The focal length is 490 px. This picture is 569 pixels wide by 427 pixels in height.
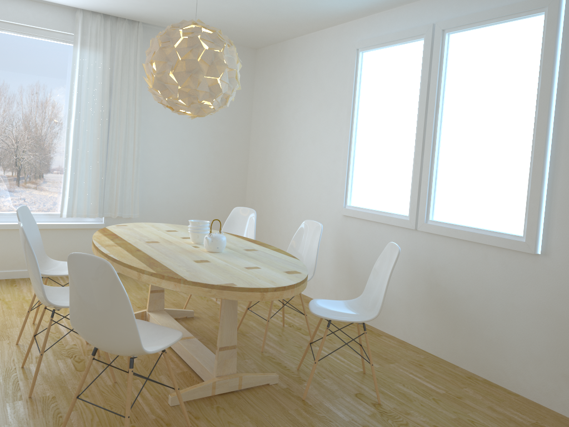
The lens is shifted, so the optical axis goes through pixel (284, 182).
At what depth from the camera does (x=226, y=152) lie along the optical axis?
5979mm

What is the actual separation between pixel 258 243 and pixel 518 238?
1758mm

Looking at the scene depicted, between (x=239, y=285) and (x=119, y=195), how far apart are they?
126 inches

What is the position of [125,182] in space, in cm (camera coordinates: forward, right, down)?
(527, -171, 0)

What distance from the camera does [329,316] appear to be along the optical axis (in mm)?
2868

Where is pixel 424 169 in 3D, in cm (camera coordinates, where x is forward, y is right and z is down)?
(374, 106, -10)

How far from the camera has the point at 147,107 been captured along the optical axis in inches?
213

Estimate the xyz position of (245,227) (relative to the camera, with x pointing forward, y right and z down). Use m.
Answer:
(4.46, -0.35, 0.40)

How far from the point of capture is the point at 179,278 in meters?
2.44

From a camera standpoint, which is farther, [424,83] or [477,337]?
[424,83]

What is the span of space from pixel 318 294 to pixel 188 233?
5.39 feet

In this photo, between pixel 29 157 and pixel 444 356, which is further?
pixel 29 157

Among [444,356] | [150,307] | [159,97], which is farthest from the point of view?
[150,307]

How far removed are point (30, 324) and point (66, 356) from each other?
2.33 feet

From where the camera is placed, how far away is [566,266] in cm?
288

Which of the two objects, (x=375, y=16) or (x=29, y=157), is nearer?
(x=375, y=16)

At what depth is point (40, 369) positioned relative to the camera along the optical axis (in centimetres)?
293

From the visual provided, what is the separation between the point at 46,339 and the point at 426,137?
2859 mm

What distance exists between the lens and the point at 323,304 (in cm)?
311

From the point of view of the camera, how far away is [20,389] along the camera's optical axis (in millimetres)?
2676

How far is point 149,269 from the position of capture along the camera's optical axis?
2.57 meters

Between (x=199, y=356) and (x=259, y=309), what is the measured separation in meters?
1.40

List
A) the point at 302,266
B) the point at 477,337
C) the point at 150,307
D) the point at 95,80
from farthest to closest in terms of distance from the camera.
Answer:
the point at 95,80
the point at 150,307
the point at 477,337
the point at 302,266
